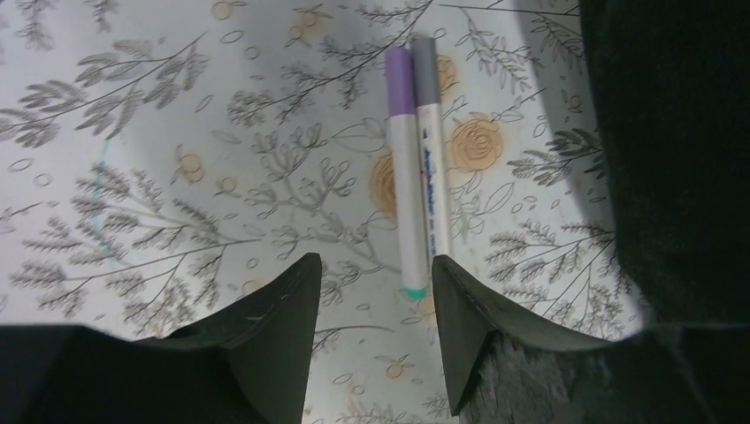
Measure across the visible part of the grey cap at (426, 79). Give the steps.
True span: about 3.2 cm
Edge pixels: (422, 36), (429, 104)
Span in pixels = sqrt((429 - 422)^2 + (104 - 36)^2) = 68 px
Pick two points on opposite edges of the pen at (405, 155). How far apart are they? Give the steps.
True span: about 12.2 cm
Edge pixels: (396, 47), (417, 298)
Span in pixels = sqrt((417 - 396)^2 + (298 - 47)^2) = 252 px
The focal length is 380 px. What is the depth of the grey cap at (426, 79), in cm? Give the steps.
Distance from the camera = focal length * true span / span in pixels = 380 * 3.2 / 68 = 17.9 cm
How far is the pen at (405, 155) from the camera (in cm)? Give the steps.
Distance from the camera = focal length * true span / span in pixels = 380 * 12.2 / 252 = 18.4 cm
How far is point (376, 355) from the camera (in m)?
0.208
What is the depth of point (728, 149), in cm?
11.0
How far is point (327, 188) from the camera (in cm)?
19.2
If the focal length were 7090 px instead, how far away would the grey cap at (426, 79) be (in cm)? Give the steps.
Distance from the camera = focal length * true span / span in pixels = 7090 * 3.2 / 68 = 333.6 cm
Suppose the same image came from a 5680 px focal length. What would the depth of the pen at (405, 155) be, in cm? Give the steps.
Distance from the camera = focal length * true span / span in pixels = 5680 * 12.2 / 252 = 275.0 cm
